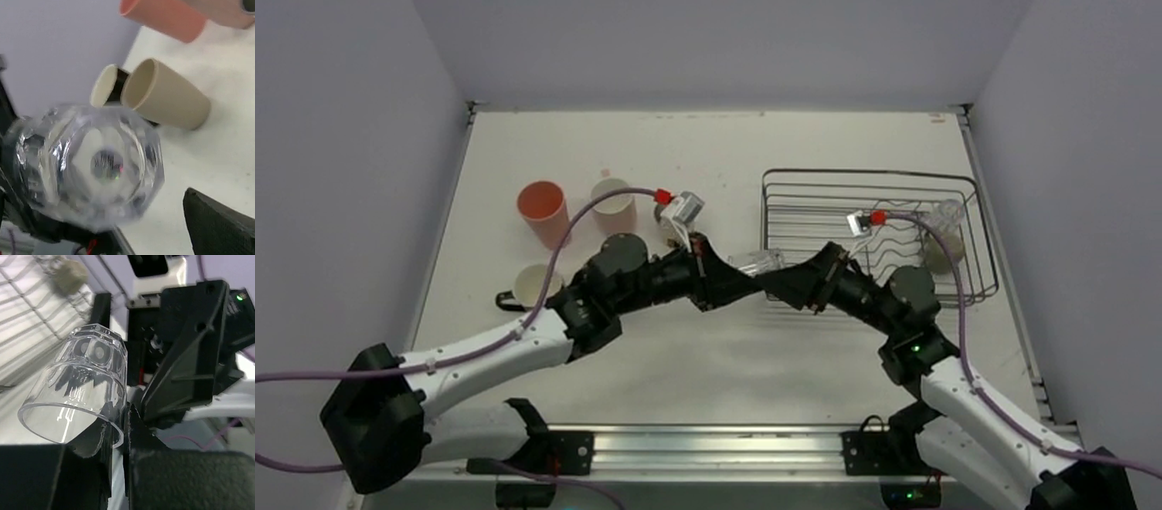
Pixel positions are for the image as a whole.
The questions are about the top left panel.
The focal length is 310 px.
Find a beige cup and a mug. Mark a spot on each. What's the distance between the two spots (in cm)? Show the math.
Beige cup: pixel (163, 94), depth ≈ 38.3 cm
Mug: pixel (108, 86), depth ≈ 48.7 cm
Difference in the image plane ≈ 7.1 cm
Depth difference = 48.7 − 38.3 = 10.4 cm
Straight-line distance = √(difference in the image plane² + depth difference²) = √(7.1² + 10.4²) = 12.6 cm
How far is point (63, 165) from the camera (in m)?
0.118
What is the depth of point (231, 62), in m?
0.419
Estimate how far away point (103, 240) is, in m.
0.543
